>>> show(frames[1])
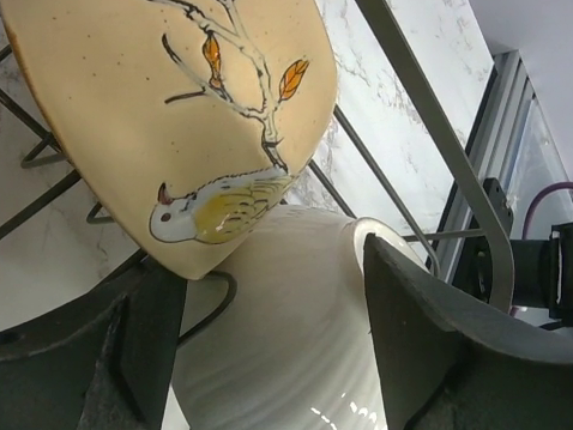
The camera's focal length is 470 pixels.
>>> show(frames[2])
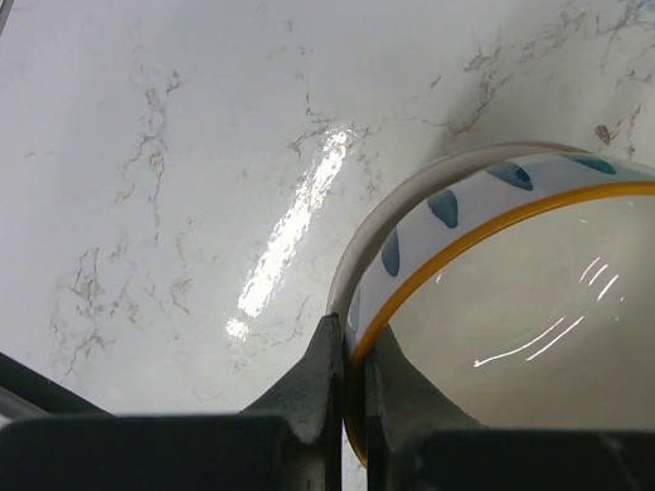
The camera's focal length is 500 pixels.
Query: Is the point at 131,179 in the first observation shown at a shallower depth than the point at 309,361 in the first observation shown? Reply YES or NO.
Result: YES
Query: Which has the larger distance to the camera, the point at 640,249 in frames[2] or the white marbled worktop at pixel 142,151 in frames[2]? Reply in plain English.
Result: The white marbled worktop at pixel 142,151 in frames[2] is the farther one.
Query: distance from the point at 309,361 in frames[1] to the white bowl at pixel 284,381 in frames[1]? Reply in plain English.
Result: My estimate is 1.0 cm.
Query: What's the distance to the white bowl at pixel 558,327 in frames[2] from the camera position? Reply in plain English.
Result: I'd say 16.6 cm.
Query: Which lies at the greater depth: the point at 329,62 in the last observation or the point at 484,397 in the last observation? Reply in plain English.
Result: The point at 329,62 in the last observation is the farther one.
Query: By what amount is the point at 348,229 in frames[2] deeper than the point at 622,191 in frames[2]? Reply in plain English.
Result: Close to 16.6 cm.
